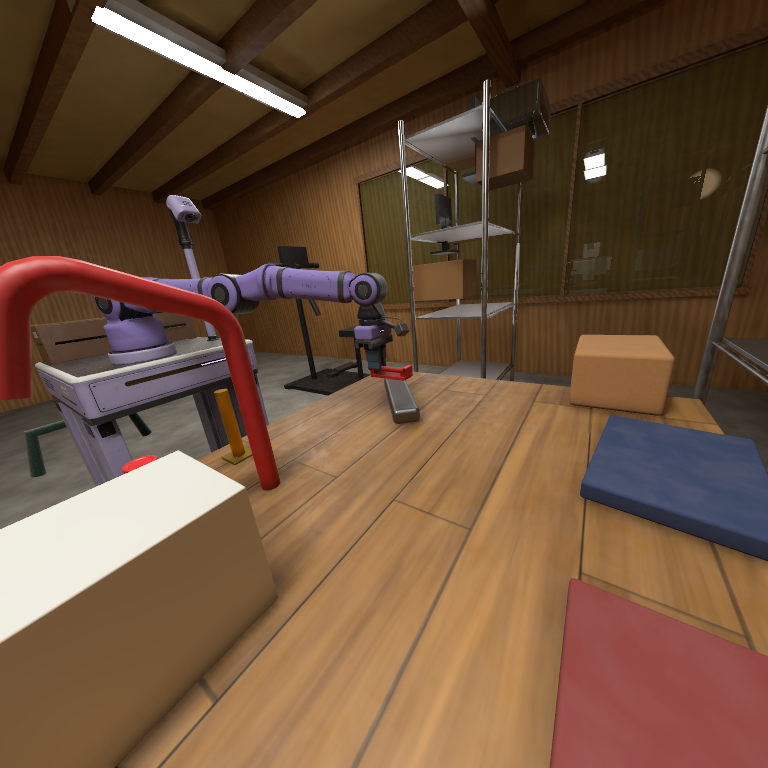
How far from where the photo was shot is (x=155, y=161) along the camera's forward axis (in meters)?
3.892

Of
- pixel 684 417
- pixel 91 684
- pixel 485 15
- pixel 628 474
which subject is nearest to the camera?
pixel 91 684

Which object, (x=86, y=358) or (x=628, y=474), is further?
(x=86, y=358)

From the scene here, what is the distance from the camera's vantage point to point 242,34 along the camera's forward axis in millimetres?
2051

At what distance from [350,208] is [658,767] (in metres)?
4.671

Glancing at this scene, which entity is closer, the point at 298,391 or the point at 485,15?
the point at 485,15

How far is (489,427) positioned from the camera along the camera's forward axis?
27.18 inches

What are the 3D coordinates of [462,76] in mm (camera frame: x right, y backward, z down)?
(723, -2719, -2833)

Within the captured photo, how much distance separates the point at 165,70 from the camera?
7.891 ft

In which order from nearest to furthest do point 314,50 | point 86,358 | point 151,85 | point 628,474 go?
point 628,474 → point 86,358 → point 314,50 → point 151,85

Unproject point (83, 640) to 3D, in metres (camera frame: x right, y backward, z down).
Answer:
(-0.213, -0.209, 0.181)

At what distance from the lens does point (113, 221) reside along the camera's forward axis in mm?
4598

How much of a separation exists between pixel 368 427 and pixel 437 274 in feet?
6.483

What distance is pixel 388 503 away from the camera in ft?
1.588

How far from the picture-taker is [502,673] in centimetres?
26.5

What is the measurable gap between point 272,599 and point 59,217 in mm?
6378

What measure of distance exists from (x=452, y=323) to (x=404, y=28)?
2.510 m

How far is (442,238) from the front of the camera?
92.62 inches

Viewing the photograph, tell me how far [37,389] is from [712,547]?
6.486 metres

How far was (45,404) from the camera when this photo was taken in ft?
13.345

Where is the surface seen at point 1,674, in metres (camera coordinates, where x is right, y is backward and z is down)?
(-0.232, -0.179, 0.176)

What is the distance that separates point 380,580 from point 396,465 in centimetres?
23.8

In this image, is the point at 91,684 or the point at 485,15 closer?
the point at 91,684
